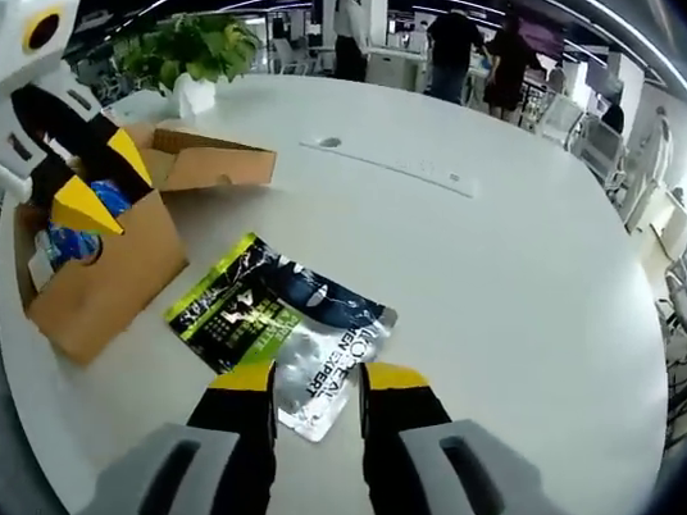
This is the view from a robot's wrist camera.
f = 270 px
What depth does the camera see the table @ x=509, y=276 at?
10.0 inches

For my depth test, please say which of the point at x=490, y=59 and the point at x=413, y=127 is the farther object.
the point at x=490, y=59

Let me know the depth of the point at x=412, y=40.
151.2 inches

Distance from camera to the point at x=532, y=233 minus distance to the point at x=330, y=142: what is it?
-5.0 inches

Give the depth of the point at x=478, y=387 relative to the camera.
6.9 inches

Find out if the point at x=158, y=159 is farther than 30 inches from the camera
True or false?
false

